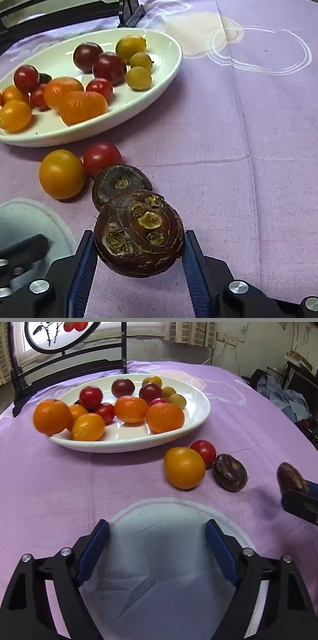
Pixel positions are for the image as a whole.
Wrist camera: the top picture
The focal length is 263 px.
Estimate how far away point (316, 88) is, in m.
0.226
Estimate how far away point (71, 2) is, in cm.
99.1
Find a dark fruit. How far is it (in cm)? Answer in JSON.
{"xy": [140, 241], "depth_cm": 10.6}
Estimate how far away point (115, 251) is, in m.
0.105
